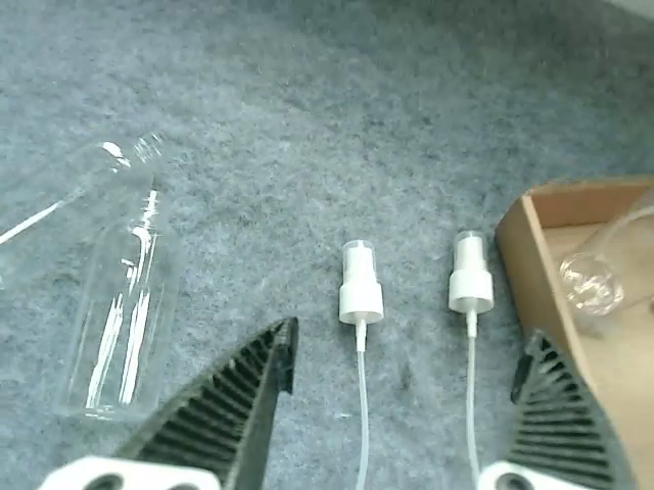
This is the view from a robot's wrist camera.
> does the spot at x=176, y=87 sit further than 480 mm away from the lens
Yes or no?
No.
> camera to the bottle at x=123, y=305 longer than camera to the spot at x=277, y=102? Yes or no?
No.
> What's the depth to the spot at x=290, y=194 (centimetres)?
27.4 cm, roughly.
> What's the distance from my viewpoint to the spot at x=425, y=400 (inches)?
It's 9.2 in away.
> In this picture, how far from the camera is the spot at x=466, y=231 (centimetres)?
I'd estimate 26.3 cm.
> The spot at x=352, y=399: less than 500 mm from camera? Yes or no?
Yes.
